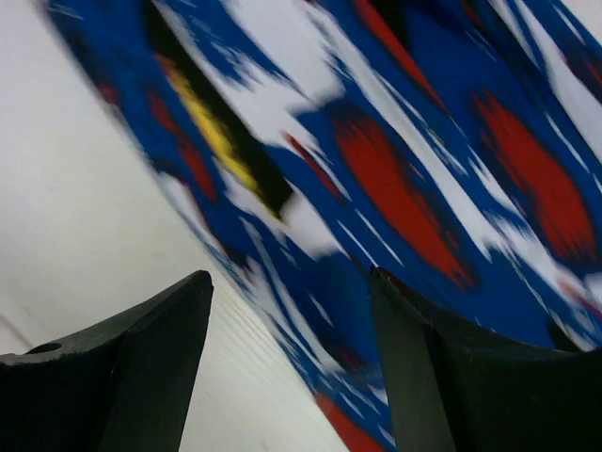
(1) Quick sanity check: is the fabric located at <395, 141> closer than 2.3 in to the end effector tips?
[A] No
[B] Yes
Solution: A
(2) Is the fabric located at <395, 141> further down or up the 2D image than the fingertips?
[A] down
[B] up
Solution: B
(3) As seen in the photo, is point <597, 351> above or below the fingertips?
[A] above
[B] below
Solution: B
